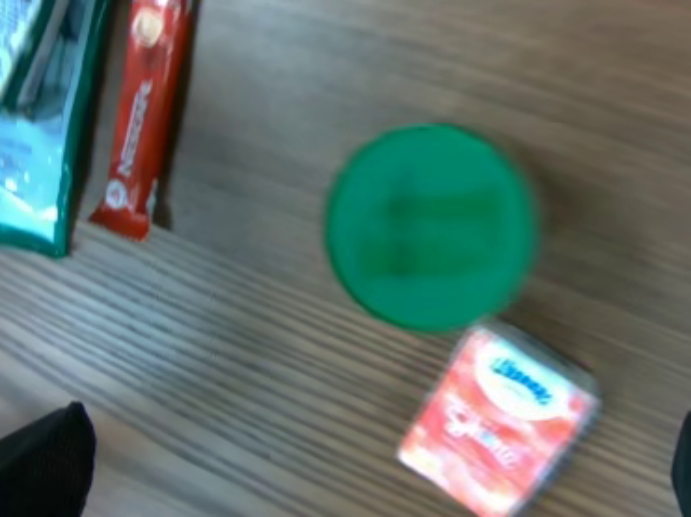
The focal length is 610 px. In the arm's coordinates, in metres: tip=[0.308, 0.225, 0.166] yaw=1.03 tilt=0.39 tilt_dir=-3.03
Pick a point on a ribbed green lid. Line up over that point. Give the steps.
Ribbed green lid: pixel (433, 222)
Going straight down, the gripper lands at: (460, 296)
Offset right in the image ≈ -0.009 m
Offset up in the image ≈ 0.023 m
Image right, in the arm's axes = (cos(yaw), sin(yaw)) = (cos(1.03), sin(1.03)) = (0.515, 0.857)
Image up, in the arm's axes = (-sin(yaw), cos(yaw)) = (-0.857, 0.515)
Move = offset right · image right + offset up · image up = -0.009 · (0.515, 0.857) + 0.023 · (-0.857, 0.515) = (-0.024, 0.004) m
New position = tip + move = (0.308, 0.225) + (-0.024, 0.004) = (0.284, 0.229) m
Length of the move = √((-0.024)² + 0.004²) = 0.024 m
Already lined up (within 0.02 m)? 0.024 ≥ 0.02, so no
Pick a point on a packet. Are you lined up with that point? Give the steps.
Packet: pixel (511, 408)
Going straight down, the gripper lands at: (460, 296)
Offset right in the image ≈ 0.015 m
Offset up in the image ≈ -0.060 m
Image right, in the arm's axes = (cos(yaw), sin(yaw)) = (cos(1.03), sin(1.03)) = (0.515, 0.857)
Image up, in the arm's axes = (-sin(yaw), cos(yaw)) = (-0.857, 0.515)
Move = offset right · image right + offset up · image up = 0.015 · (0.515, 0.857) + (-0.060) · (-0.857, 0.515) = (0.059, -0.018) m
New position = tip + move = (0.308, 0.225) + (0.059, -0.018) = (0.367, 0.207) m
Length of the move = √(0.059² + (-0.018)²) = 0.062 m
Lined up (within 0.02 m)? 0.062 ≥ 0.02, so no
